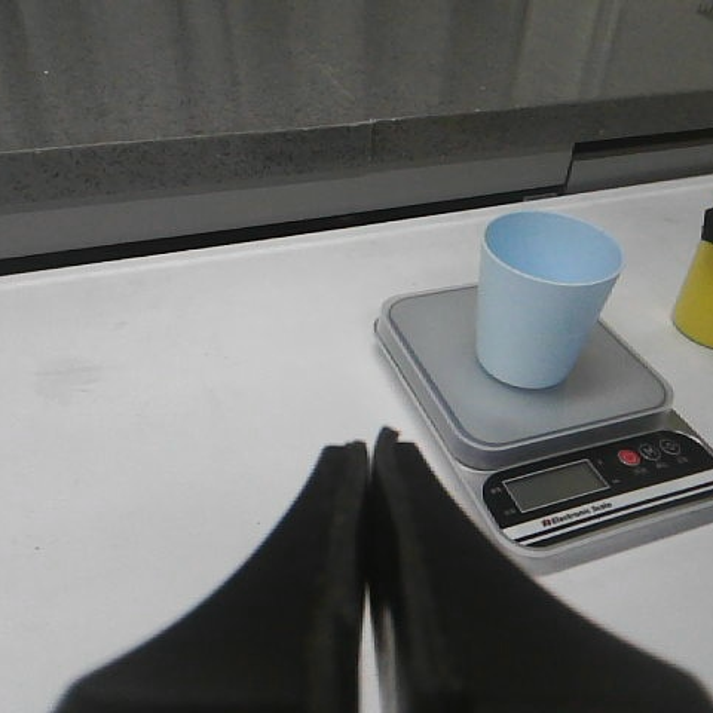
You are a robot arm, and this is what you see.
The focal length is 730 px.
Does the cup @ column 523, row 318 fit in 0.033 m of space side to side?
No.
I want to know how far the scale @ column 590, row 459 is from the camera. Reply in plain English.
The scale @ column 590, row 459 appears at a camera distance of 40.2 cm.
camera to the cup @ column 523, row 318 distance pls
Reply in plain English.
The cup @ column 523, row 318 is at a depth of 38.5 cm.
